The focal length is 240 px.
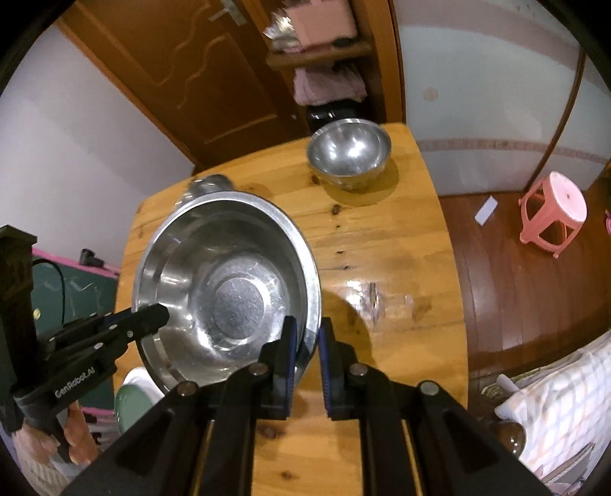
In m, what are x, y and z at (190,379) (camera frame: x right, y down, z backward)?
(-0.088, 0.088, -0.145)

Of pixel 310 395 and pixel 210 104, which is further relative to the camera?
pixel 210 104

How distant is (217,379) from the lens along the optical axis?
0.151 m

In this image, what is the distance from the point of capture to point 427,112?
52.8 cm

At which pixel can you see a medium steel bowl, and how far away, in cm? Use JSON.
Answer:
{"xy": [349, 153], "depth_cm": 29.2}

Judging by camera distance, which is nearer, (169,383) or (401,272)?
(169,383)

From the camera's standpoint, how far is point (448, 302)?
0.744 feet

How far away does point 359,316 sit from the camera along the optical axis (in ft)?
0.836

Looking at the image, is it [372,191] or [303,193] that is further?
[303,193]

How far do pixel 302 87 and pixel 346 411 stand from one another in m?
1.013

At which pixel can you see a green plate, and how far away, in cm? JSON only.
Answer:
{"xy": [132, 405], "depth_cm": 28.6}

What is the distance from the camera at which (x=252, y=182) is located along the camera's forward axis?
1.241 ft

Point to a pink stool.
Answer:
(554,210)

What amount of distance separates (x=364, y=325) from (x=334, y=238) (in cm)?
11.5

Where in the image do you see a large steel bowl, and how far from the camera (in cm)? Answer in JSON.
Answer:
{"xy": [229, 290], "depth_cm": 18.4}

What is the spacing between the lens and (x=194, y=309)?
182 millimetres

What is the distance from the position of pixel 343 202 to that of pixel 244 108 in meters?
1.225

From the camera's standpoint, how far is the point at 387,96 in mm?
481

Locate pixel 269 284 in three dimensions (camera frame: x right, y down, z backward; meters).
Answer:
(-0.028, 0.017, -0.175)

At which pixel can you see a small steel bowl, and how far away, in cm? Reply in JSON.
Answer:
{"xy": [210, 183], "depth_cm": 31.4}

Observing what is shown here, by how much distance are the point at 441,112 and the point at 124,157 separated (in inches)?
57.47

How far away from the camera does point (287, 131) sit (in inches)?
51.83
